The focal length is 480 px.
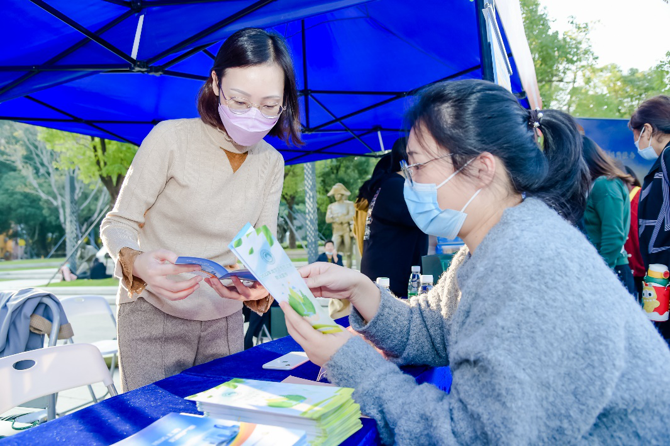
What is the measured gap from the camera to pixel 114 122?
5309mm

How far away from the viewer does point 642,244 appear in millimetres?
3363

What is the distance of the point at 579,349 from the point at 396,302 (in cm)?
82

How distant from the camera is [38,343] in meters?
2.79

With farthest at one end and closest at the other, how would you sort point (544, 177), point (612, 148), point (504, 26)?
1. point (612, 148)
2. point (504, 26)
3. point (544, 177)

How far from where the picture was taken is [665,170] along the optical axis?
3191mm

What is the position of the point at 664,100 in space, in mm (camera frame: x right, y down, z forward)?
(2389, -885, 3500)

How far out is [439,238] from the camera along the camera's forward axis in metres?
6.01

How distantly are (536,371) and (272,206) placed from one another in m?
1.37

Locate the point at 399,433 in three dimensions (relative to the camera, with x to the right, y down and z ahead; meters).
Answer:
(0.13, 0.44, 1.00)

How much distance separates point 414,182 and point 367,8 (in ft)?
9.64

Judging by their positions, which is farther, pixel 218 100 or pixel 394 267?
pixel 394 267

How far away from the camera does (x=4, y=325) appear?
104 inches

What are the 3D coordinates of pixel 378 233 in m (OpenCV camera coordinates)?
(0.31, 0.08, 3.42)

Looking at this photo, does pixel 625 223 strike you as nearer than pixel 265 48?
No

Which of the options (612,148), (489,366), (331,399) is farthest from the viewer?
(612,148)

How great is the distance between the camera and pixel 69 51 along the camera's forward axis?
3.18m

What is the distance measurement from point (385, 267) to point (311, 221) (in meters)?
4.99

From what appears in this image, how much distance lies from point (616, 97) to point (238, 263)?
864 inches

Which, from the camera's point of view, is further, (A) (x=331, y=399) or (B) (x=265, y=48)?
(B) (x=265, y=48)

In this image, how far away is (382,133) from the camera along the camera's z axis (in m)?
6.29

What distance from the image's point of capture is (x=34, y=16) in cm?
278

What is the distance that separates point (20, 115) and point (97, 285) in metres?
9.62
